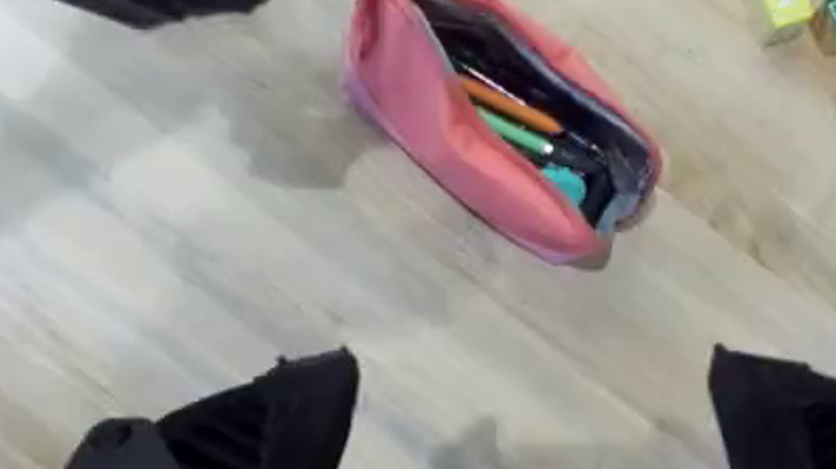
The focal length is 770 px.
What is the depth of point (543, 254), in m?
0.523
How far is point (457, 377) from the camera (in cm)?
52.6
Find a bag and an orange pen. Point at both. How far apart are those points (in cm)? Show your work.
Bag: pixel (554, 180), depth ≈ 50.5 cm
Orange pen: pixel (516, 110), depth ≈ 50.1 cm
Offset in the image plane ≈ 5.1 cm
Depth offset = 50.5 - 50.1 = 0.4 cm
Distance = sqrt(offset in the image plane^2 + depth offset^2) = sqrt(5.1^2 + 0.4^2) = 5.1 cm
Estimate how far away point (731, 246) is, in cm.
54.8
